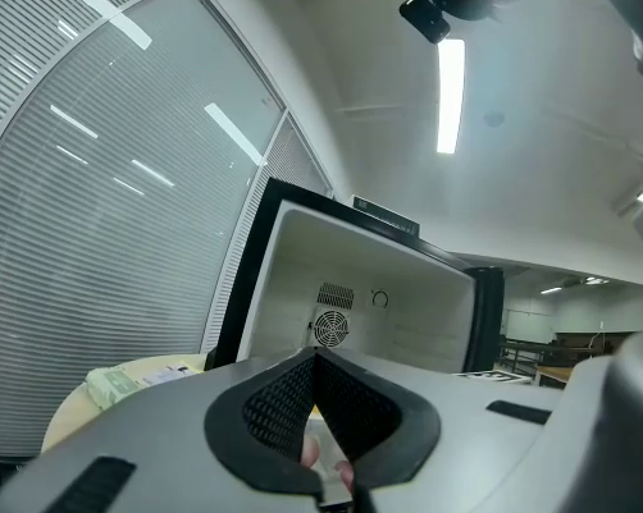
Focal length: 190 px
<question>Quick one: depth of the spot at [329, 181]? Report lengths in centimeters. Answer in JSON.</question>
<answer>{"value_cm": 208.1}</answer>
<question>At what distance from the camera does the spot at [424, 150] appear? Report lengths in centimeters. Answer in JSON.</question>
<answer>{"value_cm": 224.2}</answer>
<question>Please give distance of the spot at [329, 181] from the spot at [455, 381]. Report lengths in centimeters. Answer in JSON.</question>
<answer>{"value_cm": 220.9}</answer>
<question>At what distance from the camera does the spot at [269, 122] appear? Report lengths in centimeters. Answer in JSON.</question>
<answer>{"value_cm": 115.1}</answer>
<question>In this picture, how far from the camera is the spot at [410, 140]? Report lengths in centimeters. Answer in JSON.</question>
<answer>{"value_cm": 217.2}</answer>
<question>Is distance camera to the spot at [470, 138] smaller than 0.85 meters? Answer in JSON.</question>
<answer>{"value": false}</answer>
